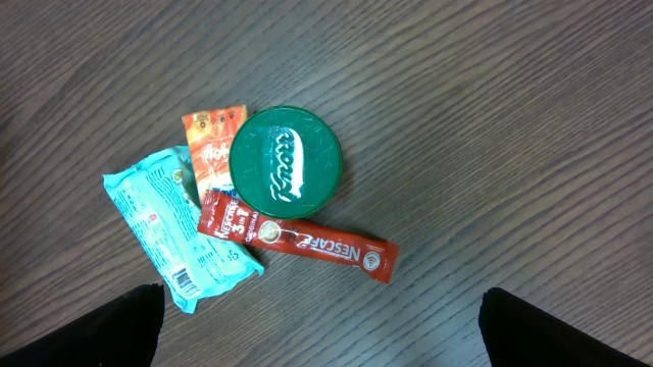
Compute the distance from the fingertips to the green lid. (in mm)
Answer:
The Euclidean distance from the gripper fingertips to the green lid is 110 millimeters.
Compute the distance from the fingertips to the barcode at (185, 283). (in mm)
Answer:
The Euclidean distance from the gripper fingertips to the barcode at (185, 283) is 207 millimeters.
Compute the distance from the fingertips to the teal packet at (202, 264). (in mm)
Answer:
The Euclidean distance from the gripper fingertips to the teal packet is 193 millimeters.
